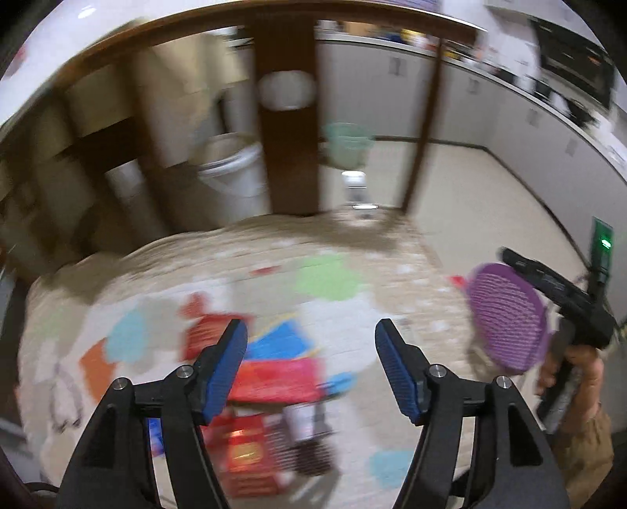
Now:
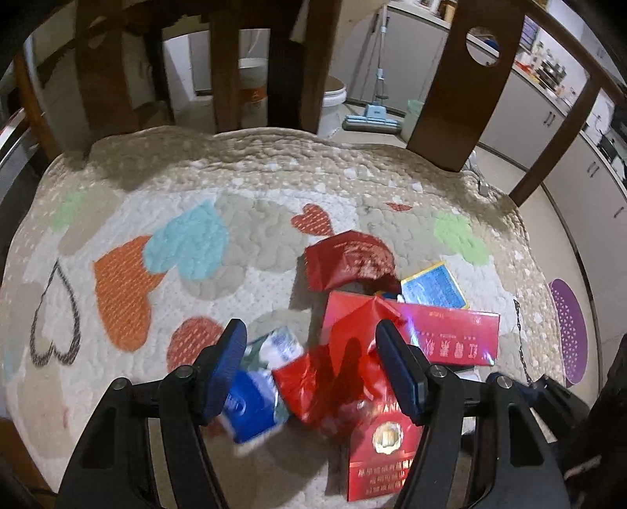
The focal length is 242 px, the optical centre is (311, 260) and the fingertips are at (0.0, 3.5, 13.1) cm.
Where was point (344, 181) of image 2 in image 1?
[219, 264]
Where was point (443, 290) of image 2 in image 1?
[287, 339]
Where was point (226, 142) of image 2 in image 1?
[134, 259]
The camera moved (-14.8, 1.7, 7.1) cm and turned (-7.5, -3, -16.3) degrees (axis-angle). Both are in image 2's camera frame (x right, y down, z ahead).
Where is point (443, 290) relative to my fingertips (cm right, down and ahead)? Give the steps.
Match in image 1: (287, 339)
Lens distortion: too large to triangulate
Estimated depth ≈ 19.3 cm
Right of the camera ≈ 11.8 cm
Down from the camera ≈ 2.7 cm
Offset = (right, down, depth) − fingertips = (11.8, 2.7, 19.3) − (0.0, 3.5, 13.1) = (11.8, -0.8, 6.2) cm
Between the fingers? no
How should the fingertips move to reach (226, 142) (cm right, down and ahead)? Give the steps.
Match in image 1: (134, 259)
Lens distortion: too large to triangulate
Estimated depth ≈ 24.0 cm
Right of the camera ≈ -9.8 cm
Down from the camera ≈ -13.5 cm
Offset = (right, down, depth) − fingertips = (-9.8, -13.5, 24.0) − (0.0, 3.5, 13.1) = (-9.8, -17.0, 10.9) cm
Between the fingers? no
